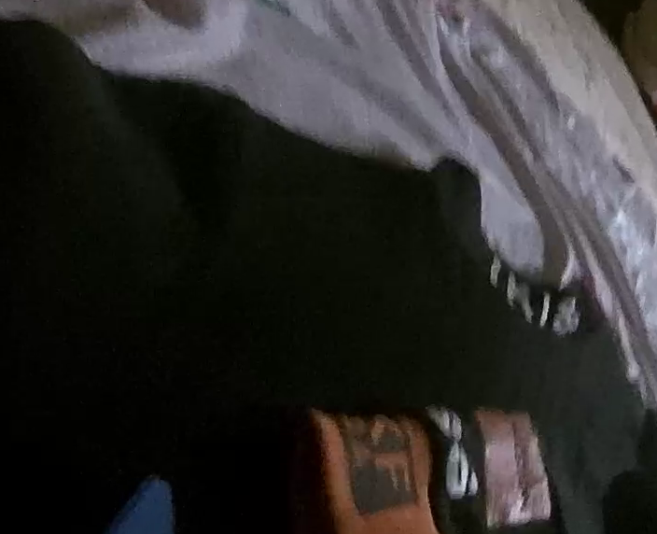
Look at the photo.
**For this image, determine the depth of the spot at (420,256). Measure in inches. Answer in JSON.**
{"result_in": 8.5}

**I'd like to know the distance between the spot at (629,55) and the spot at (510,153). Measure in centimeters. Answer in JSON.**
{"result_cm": 158.0}

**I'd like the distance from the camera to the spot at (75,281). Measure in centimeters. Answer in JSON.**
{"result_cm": 11.8}

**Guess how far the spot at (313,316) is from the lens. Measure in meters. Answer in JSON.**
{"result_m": 0.163}

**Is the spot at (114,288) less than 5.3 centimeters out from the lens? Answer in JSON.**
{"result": false}

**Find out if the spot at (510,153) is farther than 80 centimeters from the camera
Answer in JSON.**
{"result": false}

